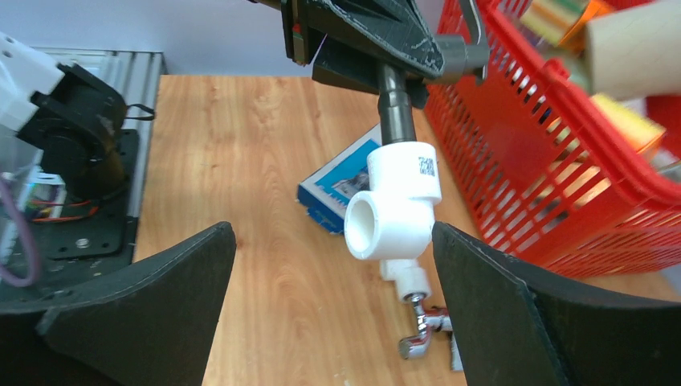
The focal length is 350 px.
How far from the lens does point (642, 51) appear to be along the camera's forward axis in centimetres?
41.2

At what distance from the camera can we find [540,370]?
0.075 m

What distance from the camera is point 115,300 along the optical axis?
0.237ft

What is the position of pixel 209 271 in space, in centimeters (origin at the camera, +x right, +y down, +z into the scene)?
(-4.5, 2.9, 12.2)

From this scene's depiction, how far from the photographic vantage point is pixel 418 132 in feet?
1.993

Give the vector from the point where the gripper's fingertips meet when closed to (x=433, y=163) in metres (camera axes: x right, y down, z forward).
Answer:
(0.054, -0.032, 0.025)

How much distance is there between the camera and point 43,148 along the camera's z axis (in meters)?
0.323

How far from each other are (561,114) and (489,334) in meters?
0.280

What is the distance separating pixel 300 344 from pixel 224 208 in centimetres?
19.5

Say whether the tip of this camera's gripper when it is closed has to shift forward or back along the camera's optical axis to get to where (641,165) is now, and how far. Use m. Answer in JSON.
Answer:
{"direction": "forward", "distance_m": 0.095}

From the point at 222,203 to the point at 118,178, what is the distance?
0.403ft

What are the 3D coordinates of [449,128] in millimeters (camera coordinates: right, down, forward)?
(178, -99, 545)

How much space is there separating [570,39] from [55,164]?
658 millimetres

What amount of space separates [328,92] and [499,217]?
370 mm

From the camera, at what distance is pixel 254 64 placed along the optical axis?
67.4 cm

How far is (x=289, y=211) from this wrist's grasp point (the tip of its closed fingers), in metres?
0.316

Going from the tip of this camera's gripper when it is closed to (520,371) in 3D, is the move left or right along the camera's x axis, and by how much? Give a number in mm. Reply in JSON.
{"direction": "right", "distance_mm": 51}

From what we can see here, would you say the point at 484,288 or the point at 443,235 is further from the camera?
the point at 443,235

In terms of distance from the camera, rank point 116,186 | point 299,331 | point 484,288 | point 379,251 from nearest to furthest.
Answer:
point 484,288, point 379,251, point 299,331, point 116,186

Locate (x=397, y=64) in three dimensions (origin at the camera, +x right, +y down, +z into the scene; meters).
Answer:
(0.034, -0.070, 0.192)

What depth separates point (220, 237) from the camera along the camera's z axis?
0.134 m

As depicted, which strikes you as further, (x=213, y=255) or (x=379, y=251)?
(x=379, y=251)

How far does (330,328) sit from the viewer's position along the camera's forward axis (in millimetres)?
374

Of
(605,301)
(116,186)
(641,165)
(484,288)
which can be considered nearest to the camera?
(605,301)

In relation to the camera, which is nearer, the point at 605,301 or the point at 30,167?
the point at 605,301

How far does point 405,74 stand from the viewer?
0.659ft

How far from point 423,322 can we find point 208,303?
299 millimetres
